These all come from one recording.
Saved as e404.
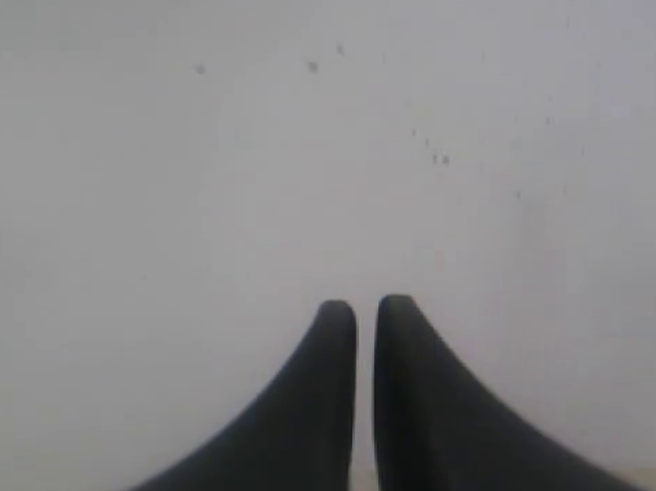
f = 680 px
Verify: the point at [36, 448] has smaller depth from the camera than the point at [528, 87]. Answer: no
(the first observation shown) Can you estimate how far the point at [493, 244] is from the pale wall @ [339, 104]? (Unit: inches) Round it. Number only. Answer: 7
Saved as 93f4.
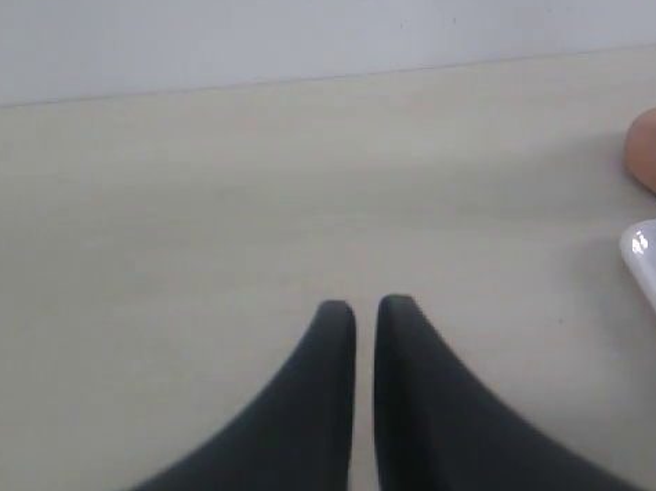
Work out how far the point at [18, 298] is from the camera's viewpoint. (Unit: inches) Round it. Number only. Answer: 17
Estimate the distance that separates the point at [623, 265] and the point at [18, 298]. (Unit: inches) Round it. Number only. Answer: 14
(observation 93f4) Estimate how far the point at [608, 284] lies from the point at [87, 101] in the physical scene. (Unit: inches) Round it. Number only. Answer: 21
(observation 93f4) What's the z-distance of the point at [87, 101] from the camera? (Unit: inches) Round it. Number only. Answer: 27
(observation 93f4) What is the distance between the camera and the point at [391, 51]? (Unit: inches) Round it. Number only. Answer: 26
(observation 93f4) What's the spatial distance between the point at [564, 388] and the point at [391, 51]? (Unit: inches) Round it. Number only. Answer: 17
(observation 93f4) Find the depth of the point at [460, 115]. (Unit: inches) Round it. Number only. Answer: 23
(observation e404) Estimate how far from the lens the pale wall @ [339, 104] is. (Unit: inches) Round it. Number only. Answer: 23
